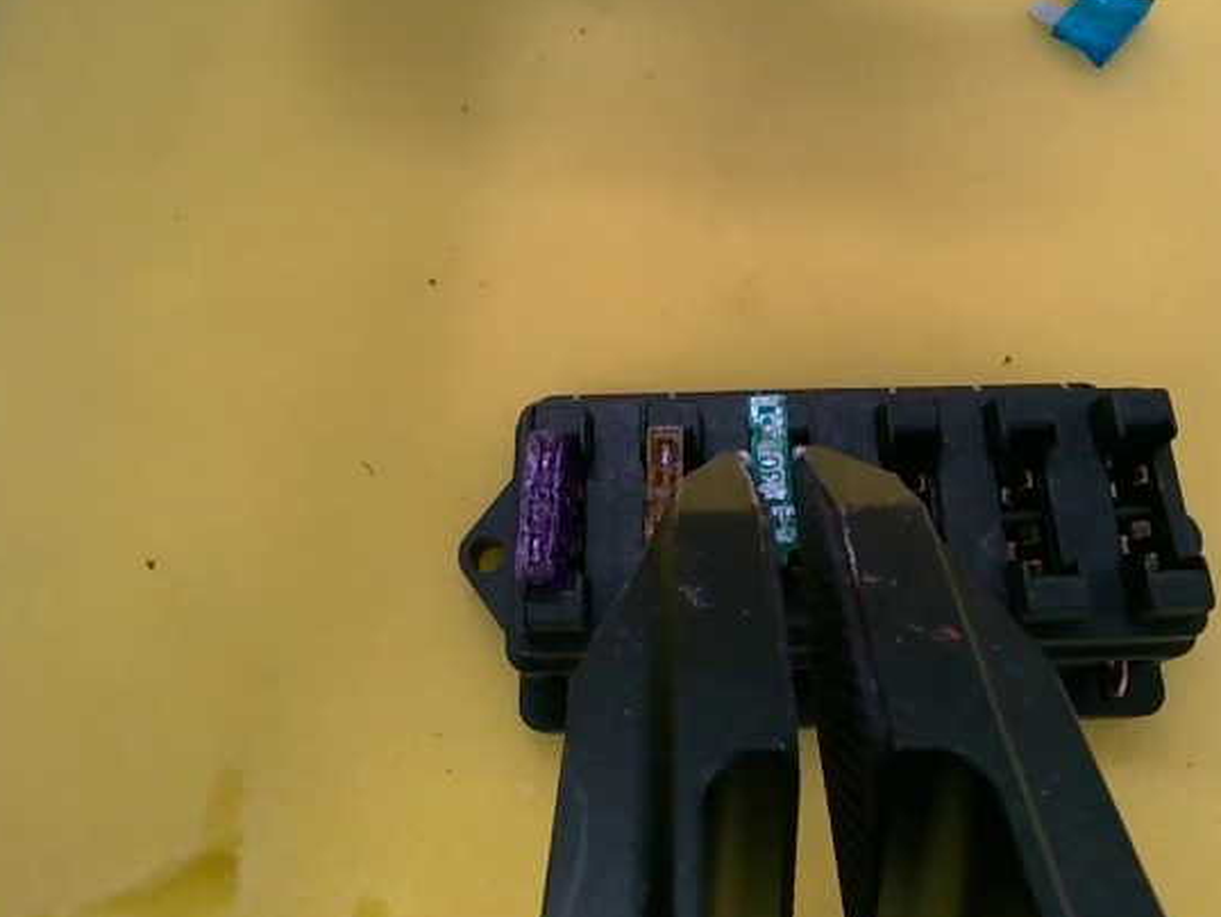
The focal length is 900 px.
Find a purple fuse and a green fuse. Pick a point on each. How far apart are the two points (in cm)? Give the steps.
Purple fuse: at (552, 457), depth ≈ 12.3 cm
Green fuse: at (765, 407), depth ≈ 12.8 cm
Gap in the image plane ≈ 3.0 cm
Depth gap = 12.8 − 12.3 = 0.5 cm
Distance = √(gap in the image plane² + depth gap²) = √(3.0² + 0.5²) = 3.0 cm
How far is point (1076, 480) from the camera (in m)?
0.126
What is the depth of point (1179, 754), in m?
0.132
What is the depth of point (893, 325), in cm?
15.7
